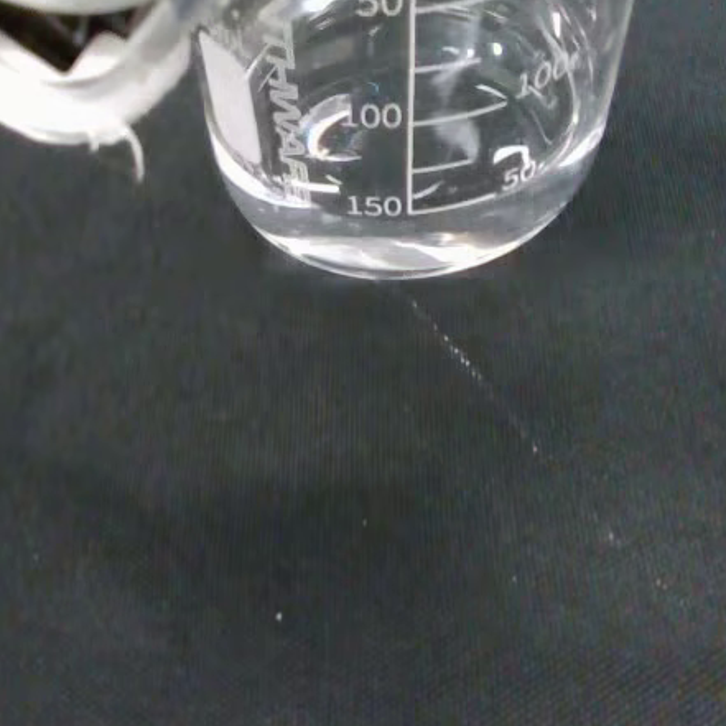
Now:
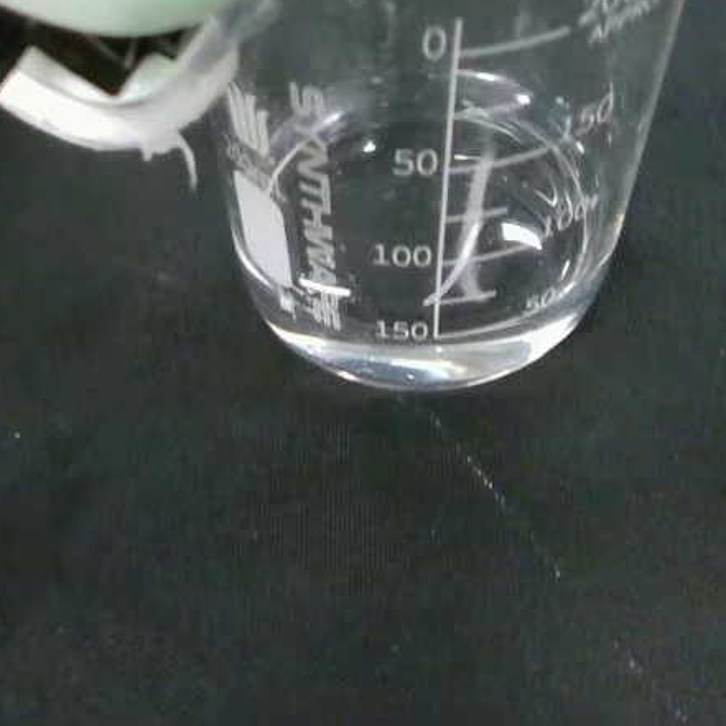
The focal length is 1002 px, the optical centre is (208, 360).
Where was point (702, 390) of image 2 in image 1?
[690, 268]
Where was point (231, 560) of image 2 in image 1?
[198, 441]
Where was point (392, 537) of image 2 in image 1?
[365, 416]
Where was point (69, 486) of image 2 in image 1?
[35, 372]
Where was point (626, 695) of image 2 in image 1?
[604, 565]
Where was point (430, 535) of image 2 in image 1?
[404, 414]
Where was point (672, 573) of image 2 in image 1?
[655, 446]
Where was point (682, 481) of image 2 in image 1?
[667, 356]
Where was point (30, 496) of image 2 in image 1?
out of view
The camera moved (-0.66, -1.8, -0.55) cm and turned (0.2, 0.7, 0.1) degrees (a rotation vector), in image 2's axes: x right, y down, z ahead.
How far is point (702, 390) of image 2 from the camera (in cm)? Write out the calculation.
In image 1: (690, 268)
Lens distortion: small
With the camera's turn undone = (690, 268) rotated by (-0.2, -0.7, -0.1) degrees = (675, 271)
Shift in y = 271 - 390 = -119 px
Pixels from centre = 271 - 360 = -89 px
Depth = (focal length * move down - pixels from centre * move ahead) / shift = (1002 * (-1.8) - (-89) * (-0.55)) / (-119) = (-1803.6 - 48.95) / (-119) = -1852.55 / (-119) = 15.6 cm
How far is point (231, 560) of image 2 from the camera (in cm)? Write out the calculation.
In image 1: (198, 441)
Lens distortion: small
With the camera's turn undone = (198, 441) rotated by (-0.2, -0.7, -0.1) degrees = (186, 445)
Shift in y = 445 - 560 = -115 px
Pixels from centre = 445 - 360 = 85 px
Depth = (focal length * move down - pixels from centre * move ahead) / shift = (1002 * (-1.8) - 85 * (-0.55)) / (-115) = (-1803.6 - (-46.75)) / (-115) = -1756.85 / (-115) = 15.3 cm
